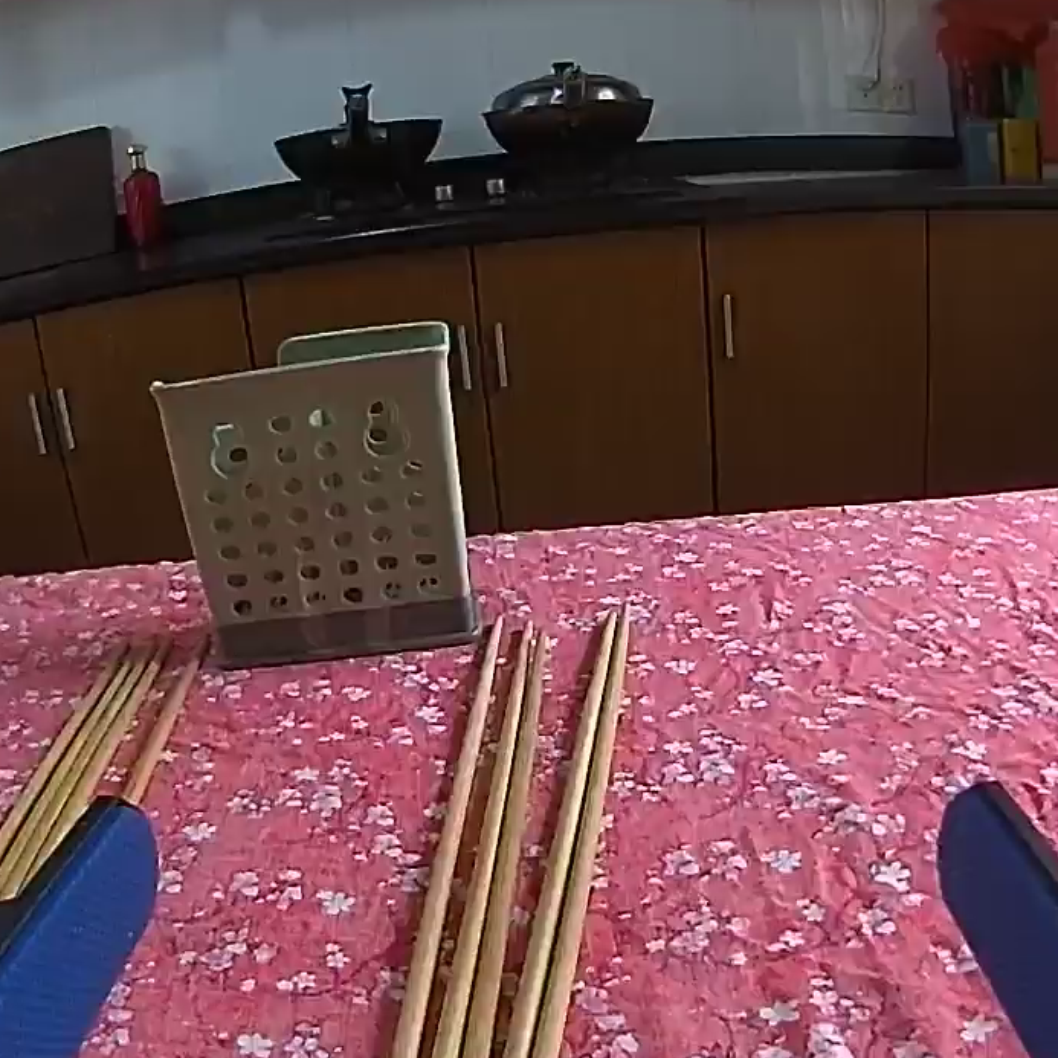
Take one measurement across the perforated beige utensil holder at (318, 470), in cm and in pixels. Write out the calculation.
Actual span: about 12.5 cm
Edge pixels: (185, 512), (456, 481)
Span in the image = sqrt((456 - 185)^2 + (512 - 481)^2) = 273 px
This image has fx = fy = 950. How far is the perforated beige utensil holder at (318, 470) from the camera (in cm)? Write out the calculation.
Depth = focal length * actual span / span in the image = 950 * 12.5 / 273 = 43.5 cm
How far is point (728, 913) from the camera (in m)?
0.269
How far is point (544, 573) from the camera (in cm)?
51.2
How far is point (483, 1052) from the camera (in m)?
0.223
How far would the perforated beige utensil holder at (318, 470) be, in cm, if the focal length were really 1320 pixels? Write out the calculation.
Depth = focal length * actual span / span in the image = 1320 * 12.5 / 273 = 60.4 cm
